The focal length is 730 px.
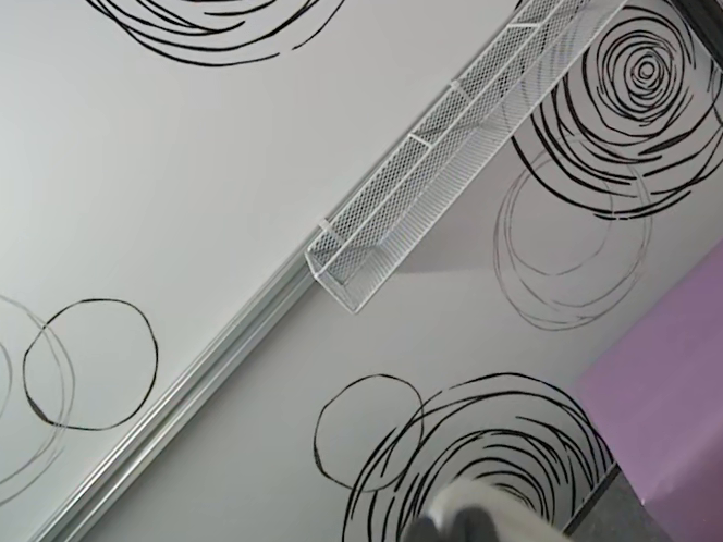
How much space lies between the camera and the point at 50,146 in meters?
0.692

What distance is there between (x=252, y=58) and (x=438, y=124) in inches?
7.55

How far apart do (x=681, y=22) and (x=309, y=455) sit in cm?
60.3

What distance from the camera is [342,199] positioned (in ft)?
2.431

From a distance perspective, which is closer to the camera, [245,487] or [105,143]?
[105,143]

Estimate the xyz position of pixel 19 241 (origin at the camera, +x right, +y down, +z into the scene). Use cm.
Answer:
(-30.5, -3.2, 70.7)

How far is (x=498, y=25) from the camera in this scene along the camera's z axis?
2.416 ft

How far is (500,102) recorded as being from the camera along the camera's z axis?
682 millimetres

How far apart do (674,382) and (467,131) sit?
279 millimetres

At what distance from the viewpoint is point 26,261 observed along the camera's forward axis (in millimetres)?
712

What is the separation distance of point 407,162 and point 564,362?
0.300 meters

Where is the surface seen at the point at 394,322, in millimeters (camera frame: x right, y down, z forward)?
(39, 46, 793)

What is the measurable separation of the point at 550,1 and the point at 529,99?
12.2 centimetres

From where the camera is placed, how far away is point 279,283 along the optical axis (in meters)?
0.739

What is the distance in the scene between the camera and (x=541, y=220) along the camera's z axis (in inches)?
31.42

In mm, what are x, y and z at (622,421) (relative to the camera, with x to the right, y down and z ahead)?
(229, 119, 643)

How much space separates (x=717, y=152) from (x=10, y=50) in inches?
29.54

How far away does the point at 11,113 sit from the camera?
2.228ft

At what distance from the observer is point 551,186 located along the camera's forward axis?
79.1 centimetres
